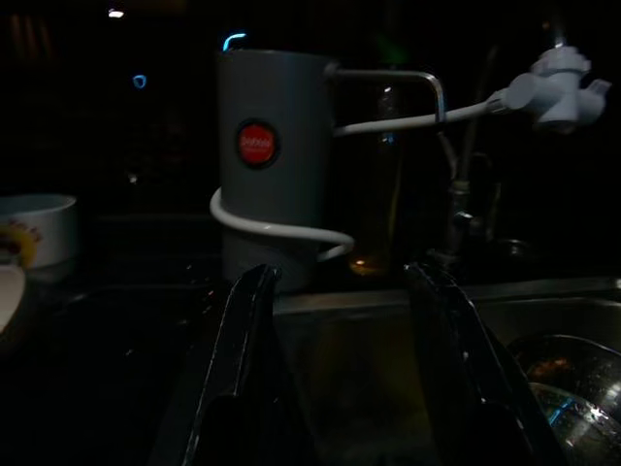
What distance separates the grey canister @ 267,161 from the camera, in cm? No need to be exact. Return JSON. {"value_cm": 38}
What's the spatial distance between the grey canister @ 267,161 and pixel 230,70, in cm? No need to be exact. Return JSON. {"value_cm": 9}
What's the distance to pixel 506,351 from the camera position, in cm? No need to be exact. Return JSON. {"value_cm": 7}
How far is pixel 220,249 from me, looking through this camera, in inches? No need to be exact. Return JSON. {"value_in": 20}
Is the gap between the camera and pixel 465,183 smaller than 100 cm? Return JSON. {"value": true}
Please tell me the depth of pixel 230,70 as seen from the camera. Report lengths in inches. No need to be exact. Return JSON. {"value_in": 14}
